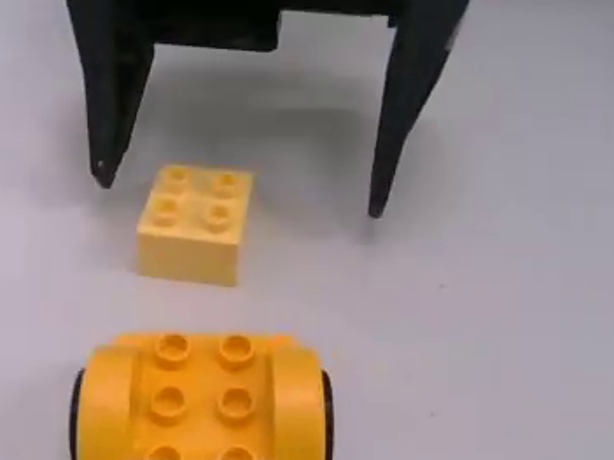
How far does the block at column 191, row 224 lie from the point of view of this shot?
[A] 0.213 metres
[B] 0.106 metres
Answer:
[A]
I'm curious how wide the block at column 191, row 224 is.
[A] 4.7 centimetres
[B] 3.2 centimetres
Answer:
[B]
